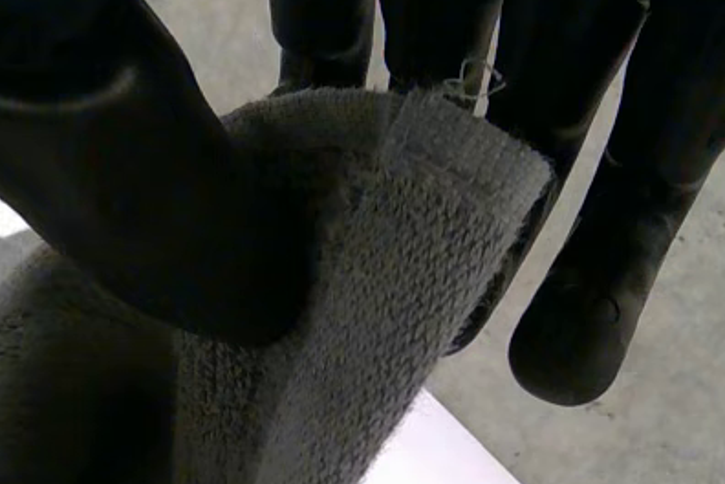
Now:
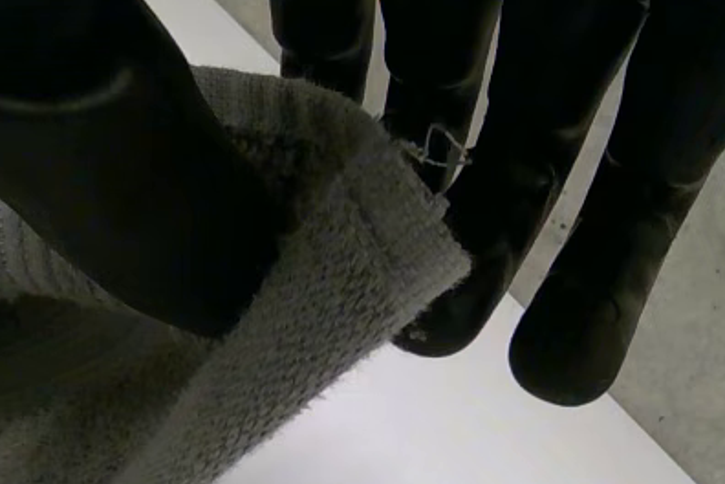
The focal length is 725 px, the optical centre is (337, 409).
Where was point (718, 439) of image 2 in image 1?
[566, 472]
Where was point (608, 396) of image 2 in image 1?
[470, 435]
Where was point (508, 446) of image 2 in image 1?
out of view
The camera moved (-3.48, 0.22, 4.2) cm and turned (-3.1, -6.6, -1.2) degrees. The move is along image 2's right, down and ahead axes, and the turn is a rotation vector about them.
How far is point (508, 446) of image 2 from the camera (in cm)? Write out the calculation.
Same point in image 1: out of view, so can't triangulate
Depth ≈ 47.0 cm
